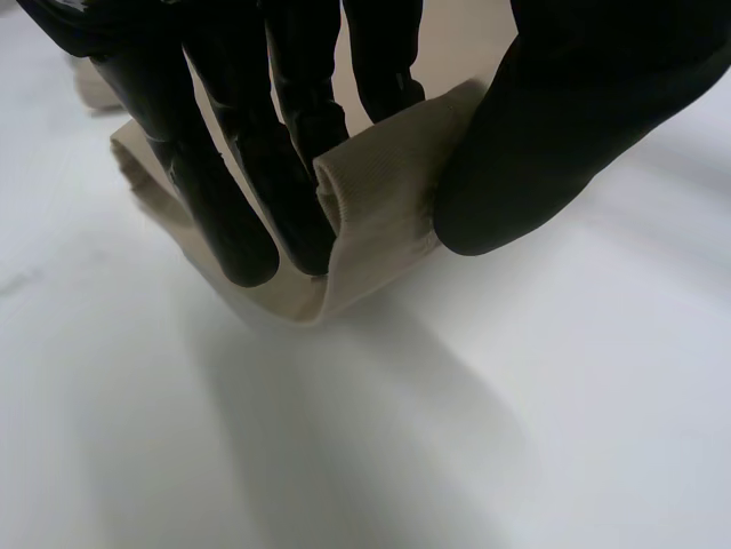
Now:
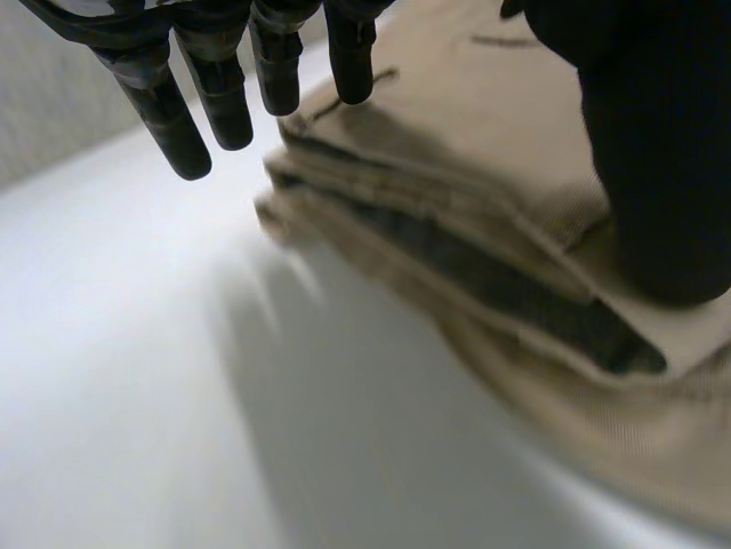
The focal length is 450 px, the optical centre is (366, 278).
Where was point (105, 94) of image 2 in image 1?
out of view
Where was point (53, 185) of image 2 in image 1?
out of view
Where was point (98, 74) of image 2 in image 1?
out of view
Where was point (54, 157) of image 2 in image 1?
out of view
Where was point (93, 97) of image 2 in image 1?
out of view
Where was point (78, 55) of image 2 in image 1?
out of view
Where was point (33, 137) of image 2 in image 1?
out of view
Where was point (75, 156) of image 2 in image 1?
out of view
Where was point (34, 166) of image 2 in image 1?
out of view
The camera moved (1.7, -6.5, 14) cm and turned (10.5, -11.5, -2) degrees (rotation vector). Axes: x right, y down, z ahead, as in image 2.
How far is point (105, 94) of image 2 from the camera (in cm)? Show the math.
In image 1: out of view, so can't triangulate
Depth by eye ≈ 57.4 cm
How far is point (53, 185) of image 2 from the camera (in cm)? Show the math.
In image 1: out of view, so can't triangulate
Depth by eye ≈ 54.2 cm
